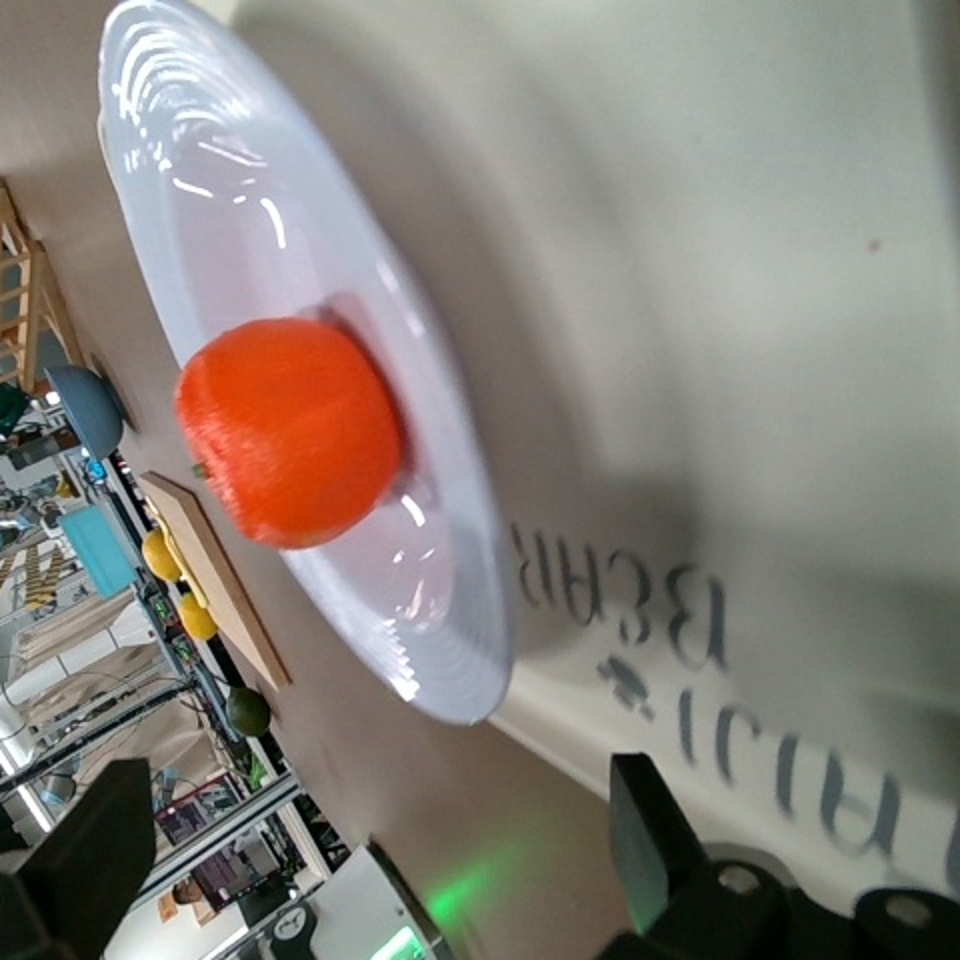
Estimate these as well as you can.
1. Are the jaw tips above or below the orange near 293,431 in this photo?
below
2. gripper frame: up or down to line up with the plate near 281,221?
up
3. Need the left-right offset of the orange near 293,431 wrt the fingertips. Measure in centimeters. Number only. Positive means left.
2.9
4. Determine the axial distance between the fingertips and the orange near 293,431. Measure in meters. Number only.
0.064
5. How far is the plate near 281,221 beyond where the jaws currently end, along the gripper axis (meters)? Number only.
0.101
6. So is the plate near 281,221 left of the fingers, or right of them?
left
